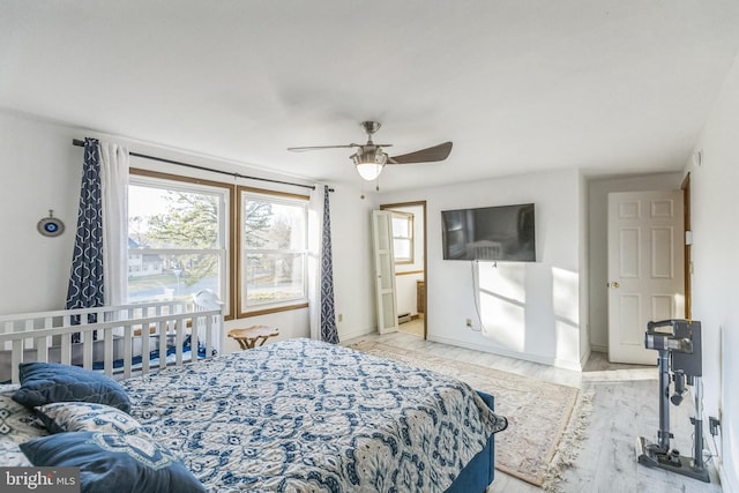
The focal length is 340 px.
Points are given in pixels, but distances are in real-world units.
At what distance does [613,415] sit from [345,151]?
10.8 feet

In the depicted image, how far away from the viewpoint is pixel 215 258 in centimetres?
375

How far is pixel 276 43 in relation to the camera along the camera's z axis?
5.27 feet

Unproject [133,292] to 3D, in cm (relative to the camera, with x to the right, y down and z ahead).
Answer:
(-220, 43, 319)

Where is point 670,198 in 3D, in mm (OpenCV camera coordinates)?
(3436, -554, 3910)

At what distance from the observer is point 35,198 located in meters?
2.66

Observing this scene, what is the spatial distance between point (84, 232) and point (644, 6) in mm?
3740

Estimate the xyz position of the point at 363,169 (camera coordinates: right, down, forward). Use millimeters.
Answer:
(-47, -573, 2533)

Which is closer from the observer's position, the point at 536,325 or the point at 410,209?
the point at 536,325

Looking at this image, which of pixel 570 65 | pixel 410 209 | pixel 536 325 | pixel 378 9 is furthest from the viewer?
pixel 410 209

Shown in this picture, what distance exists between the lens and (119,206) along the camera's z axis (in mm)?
2928

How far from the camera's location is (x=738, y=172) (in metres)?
1.68

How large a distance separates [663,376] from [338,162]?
328 cm

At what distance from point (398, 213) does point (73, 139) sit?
495 centimetres

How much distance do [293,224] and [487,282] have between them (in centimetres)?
273

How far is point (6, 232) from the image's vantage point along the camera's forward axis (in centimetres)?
254

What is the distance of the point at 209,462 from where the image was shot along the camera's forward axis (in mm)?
1224

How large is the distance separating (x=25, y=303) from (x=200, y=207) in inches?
62.0

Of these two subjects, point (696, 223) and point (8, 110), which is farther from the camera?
point (696, 223)

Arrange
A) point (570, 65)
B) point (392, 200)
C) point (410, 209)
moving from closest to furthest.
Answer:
1. point (570, 65)
2. point (392, 200)
3. point (410, 209)

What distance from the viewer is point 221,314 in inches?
113

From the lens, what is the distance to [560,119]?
8.16 feet

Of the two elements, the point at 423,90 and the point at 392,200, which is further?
the point at 392,200
